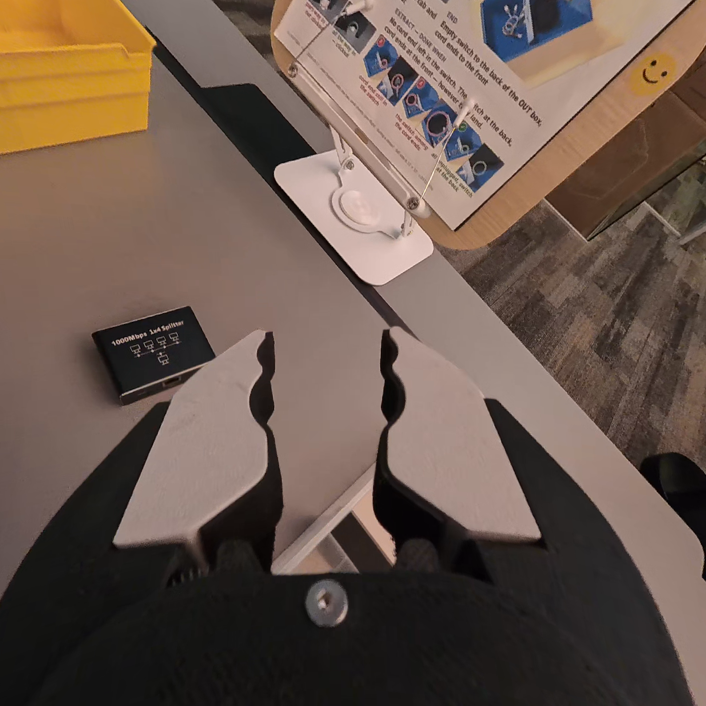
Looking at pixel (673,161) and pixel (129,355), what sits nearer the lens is pixel (129,355).
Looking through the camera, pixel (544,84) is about 294 mm away.
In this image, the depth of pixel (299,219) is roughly 477 mm.
